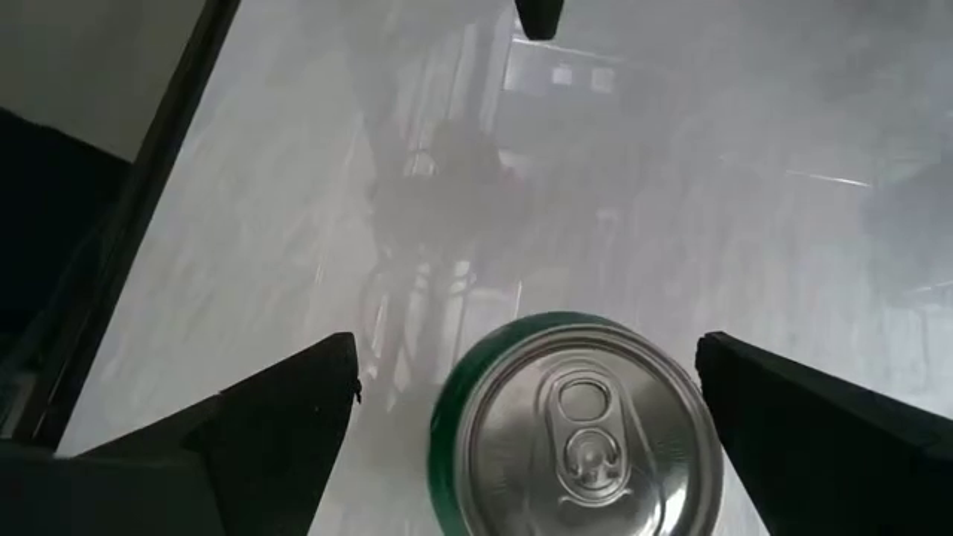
How far apart sideways are the gripper tips and the lone green soda can at (x=574, y=434), and in what direction (centimetres)? 1cm to the right
